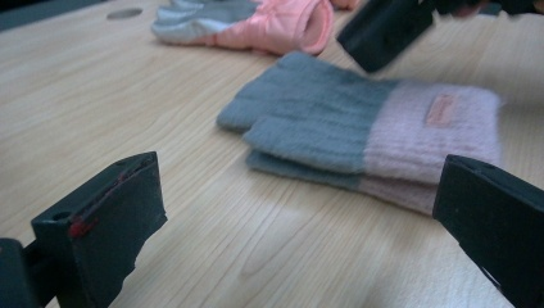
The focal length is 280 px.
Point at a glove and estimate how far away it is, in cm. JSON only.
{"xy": [279, 27], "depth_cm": 24.2}
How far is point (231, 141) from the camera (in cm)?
18.6
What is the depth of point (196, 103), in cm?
22.2
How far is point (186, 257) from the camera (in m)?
0.129
